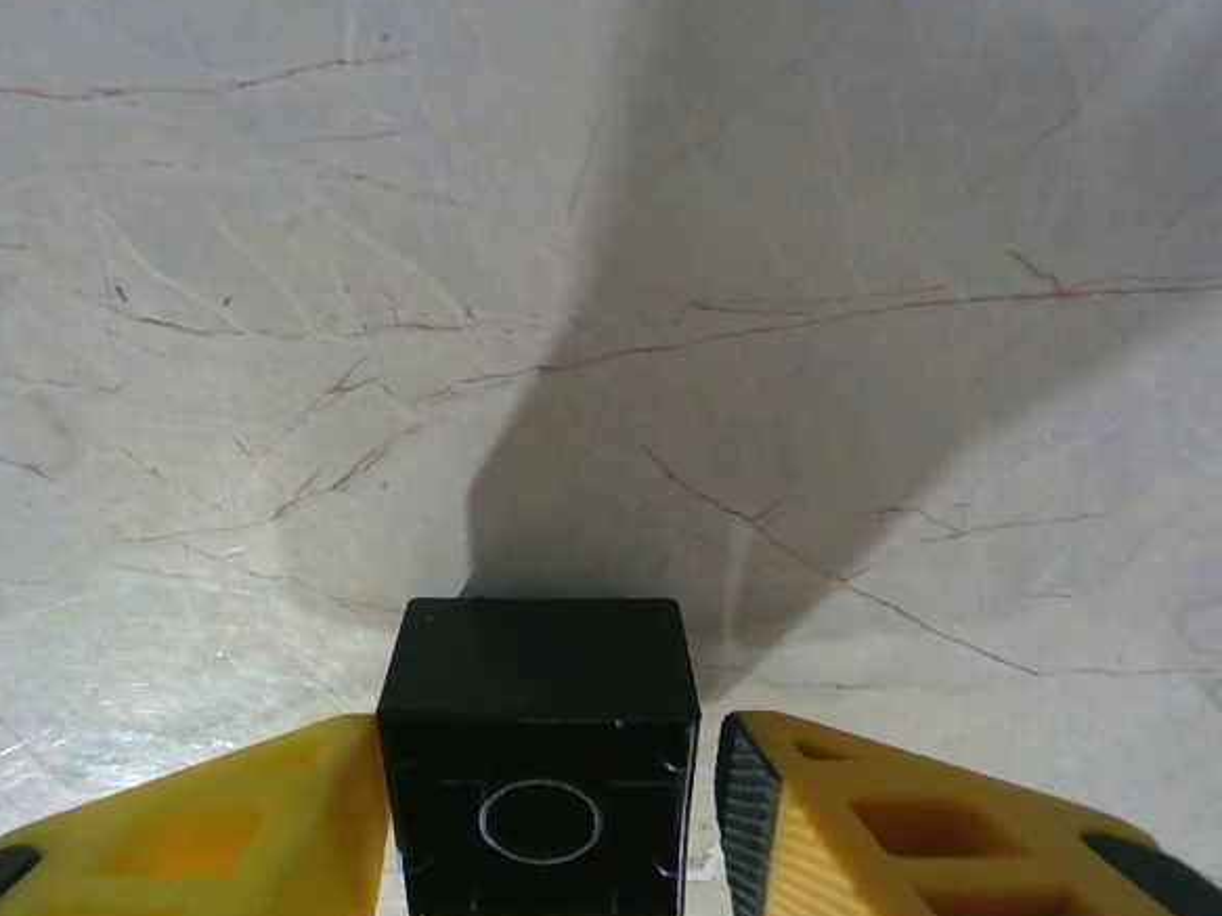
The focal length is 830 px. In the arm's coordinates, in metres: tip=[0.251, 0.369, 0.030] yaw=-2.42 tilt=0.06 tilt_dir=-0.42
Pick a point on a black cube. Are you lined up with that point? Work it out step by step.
Black cube: pixel (539, 778)
Spot straight below the gripper: (554, 757)
Error right in the image ≈ -0.001 m
Error up in the image ≈ 0.006 m (as if seen from straight overhead; perspective puts the point's pixel below the landing spot)
Image right, in the arm's axes = (cos(yaw), sin(yaw)) = (cos(-2.42), sin(-2.42)) = (-0.751, -0.661)
Image up, in the arm's axes = (-sin(yaw), cos(yaw)) = (0.661, -0.751)
Move = error right * image right + error up * image up = -0.001 * (-0.751, -0.661) + 0.006 * (0.661, -0.751) = (0.005, -0.004) m
Target = tip + move = (0.251, 0.369) + (0.005, -0.004) = (0.256, 0.365) m
Distance to move = sqrt(0.005^2 + (-0.004)^2) = 0.006 m
Lined up (within 0.02 m)? 0.006 < 0.02, so yes
